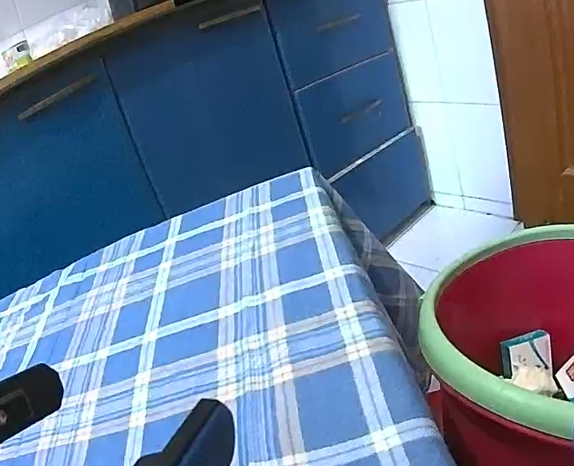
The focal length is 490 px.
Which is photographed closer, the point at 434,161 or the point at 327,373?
the point at 327,373

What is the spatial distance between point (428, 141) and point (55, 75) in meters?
1.023

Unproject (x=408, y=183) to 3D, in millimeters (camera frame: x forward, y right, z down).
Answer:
(1380, 347, -145)

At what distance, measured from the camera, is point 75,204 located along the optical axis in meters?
0.814

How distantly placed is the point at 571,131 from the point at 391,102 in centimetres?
50.3

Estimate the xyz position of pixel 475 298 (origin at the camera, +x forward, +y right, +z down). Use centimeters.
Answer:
(41.9, 17.0, 5.9)

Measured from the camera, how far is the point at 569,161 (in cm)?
98.7

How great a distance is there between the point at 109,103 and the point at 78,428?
25.48 inches

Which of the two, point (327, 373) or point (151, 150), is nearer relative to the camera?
point (327, 373)

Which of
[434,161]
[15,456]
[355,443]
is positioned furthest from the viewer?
[434,161]

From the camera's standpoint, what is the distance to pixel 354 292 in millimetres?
331

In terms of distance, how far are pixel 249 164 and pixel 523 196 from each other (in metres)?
0.672

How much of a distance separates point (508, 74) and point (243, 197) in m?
0.763

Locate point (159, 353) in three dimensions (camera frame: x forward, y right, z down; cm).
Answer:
(34.9, -9.7, 8.6)

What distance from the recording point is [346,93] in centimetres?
118.1

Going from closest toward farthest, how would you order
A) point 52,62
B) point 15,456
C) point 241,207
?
1. point 15,456
2. point 241,207
3. point 52,62

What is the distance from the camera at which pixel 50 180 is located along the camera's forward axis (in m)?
0.777

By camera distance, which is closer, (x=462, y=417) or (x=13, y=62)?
(x=462, y=417)

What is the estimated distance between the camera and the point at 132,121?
85.7cm

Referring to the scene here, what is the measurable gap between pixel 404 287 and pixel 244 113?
56.1 centimetres

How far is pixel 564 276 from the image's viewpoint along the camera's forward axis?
415 mm

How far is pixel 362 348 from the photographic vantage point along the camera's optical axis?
11.16 inches

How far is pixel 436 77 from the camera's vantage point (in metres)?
1.235
